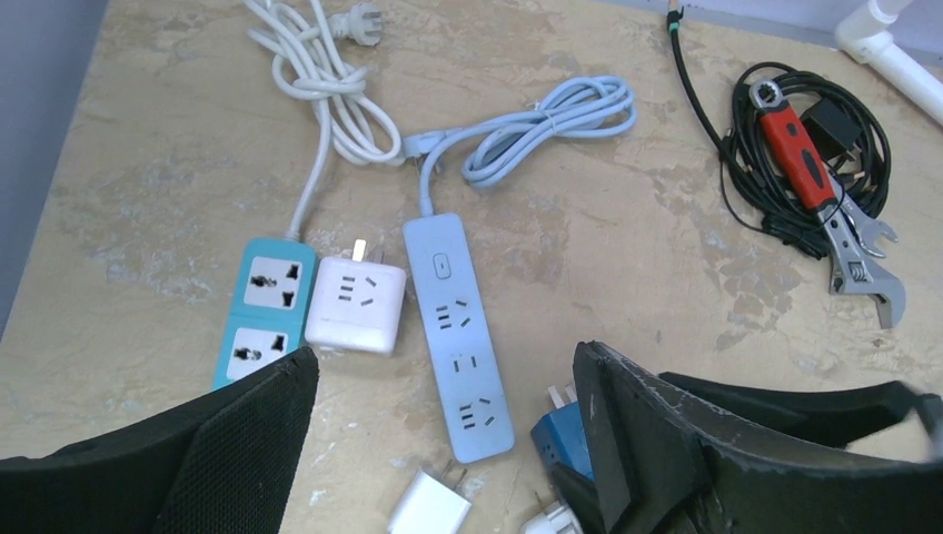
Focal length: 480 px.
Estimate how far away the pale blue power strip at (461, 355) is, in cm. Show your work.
Actual size ≈ 17.2 cm
Opposite edges: (427, 217), (487, 457)
Size in pixels = √((487 − 427)² + (457 − 217)²) = 247 px
Depth = focal length × actual size / size in pixels = 480 × 17.2 / 247 = 33.4 cm
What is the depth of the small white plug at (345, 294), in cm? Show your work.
Actual size ≈ 5.6 cm
Opposite edges: (314, 289), (401, 304)
Size in pixels = √((401 − 314)² + (304 − 289)²) = 88 px
Depth = focal length × actual size / size in pixels = 480 × 5.6 / 88 = 30.5 cm
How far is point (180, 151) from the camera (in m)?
0.368
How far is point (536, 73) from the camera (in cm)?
44.1
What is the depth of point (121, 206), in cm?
35.1
